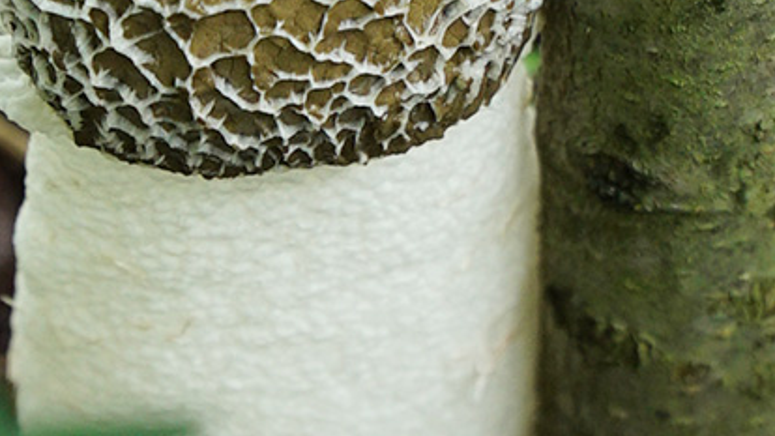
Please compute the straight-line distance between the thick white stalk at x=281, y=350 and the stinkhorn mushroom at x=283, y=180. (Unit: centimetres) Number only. 1.9
